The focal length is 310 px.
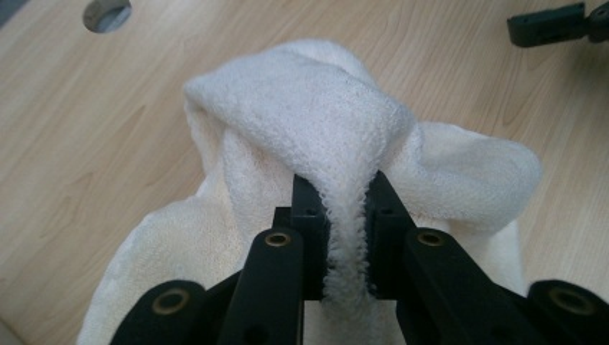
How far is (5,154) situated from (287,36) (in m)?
0.268

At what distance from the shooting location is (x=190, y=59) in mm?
284

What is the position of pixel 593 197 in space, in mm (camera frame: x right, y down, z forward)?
(214, 18, 229)

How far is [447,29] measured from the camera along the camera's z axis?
0.277m

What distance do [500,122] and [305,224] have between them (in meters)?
0.239

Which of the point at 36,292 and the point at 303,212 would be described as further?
the point at 36,292

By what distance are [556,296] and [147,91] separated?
0.305 metres

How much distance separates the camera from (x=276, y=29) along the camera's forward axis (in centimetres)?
28.8

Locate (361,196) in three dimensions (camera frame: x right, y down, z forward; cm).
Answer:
(1.6, 0.7, 8.7)

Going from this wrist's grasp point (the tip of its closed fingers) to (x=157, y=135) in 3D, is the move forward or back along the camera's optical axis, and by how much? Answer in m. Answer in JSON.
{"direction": "forward", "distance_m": 0.151}

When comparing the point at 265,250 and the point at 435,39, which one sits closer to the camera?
the point at 265,250

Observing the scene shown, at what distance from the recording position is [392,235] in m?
0.077

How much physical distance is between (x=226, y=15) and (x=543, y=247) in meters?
0.328

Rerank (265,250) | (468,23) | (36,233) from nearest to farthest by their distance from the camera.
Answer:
(265,250) → (36,233) → (468,23)

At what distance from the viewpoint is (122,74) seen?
28.4 cm

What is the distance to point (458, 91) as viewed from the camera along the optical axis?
0.259 metres

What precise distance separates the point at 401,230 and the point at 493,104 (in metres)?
0.232

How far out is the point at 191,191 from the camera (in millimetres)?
249

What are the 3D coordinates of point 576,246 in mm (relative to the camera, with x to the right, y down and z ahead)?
(194, 53, 220)

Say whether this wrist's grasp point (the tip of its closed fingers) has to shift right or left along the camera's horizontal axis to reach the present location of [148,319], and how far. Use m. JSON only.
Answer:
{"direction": "left", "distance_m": 0.036}

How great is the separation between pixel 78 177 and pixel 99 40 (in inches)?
5.36

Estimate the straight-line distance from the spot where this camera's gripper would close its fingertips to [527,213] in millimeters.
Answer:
194

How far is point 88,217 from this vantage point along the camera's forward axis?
248 mm

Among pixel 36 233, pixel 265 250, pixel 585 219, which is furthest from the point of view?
pixel 36 233

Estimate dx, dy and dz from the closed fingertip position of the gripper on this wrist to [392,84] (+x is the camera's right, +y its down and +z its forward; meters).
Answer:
(0.065, -0.083, 0.152)

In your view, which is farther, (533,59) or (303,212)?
(533,59)

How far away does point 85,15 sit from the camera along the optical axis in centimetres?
30.7
